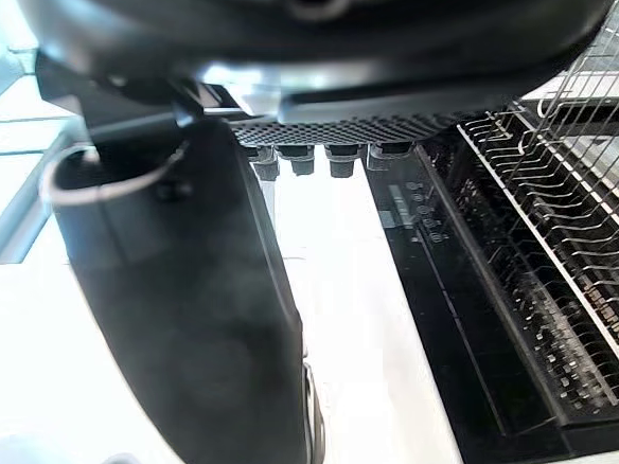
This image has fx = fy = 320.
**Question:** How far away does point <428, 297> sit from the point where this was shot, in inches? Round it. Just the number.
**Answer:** 13

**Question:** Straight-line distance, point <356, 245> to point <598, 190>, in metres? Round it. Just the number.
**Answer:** 0.37

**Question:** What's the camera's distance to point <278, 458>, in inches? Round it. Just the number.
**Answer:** 3

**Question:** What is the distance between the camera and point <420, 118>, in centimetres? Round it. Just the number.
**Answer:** 7

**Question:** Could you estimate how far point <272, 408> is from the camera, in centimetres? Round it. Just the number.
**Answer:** 7

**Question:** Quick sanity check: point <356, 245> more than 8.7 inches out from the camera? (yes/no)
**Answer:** Yes.

